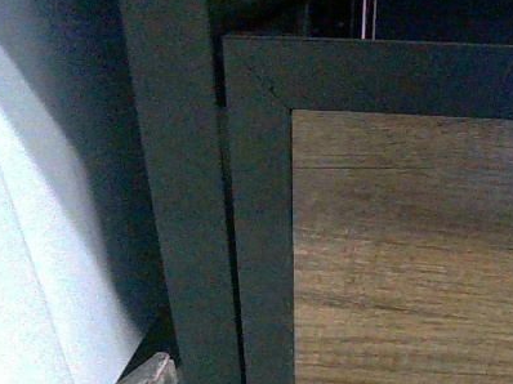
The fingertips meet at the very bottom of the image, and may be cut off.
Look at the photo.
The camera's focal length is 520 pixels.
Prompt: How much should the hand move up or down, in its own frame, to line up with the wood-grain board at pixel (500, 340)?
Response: down by 11.3 centimetres

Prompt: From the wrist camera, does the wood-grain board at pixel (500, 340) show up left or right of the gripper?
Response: right

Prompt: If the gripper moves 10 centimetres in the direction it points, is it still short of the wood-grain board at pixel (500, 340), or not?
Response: yes

